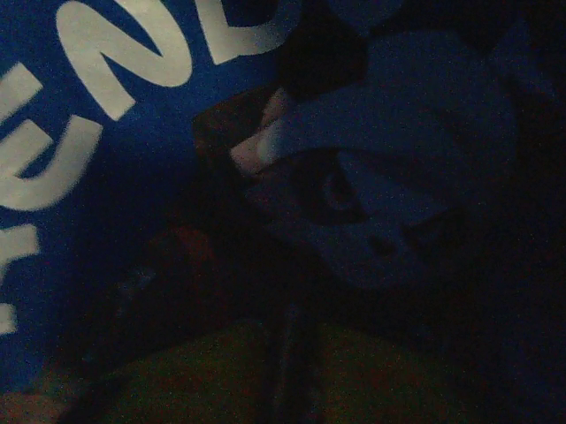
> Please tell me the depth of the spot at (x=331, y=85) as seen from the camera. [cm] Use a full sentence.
Seen from the camera, the spot at (x=331, y=85) lies at a depth of 9 centimetres.
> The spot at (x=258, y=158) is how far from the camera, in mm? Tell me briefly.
The spot at (x=258, y=158) sits 89 millimetres from the camera.
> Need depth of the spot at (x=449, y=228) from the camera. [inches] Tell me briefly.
The depth of the spot at (x=449, y=228) is 4 inches.
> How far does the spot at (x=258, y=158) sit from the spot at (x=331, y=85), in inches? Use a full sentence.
A straight line from the spot at (x=331, y=85) to the spot at (x=258, y=158) would be 1 inch long.
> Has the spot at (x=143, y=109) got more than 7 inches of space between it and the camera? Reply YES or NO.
NO
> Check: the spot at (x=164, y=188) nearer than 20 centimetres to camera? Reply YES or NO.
YES
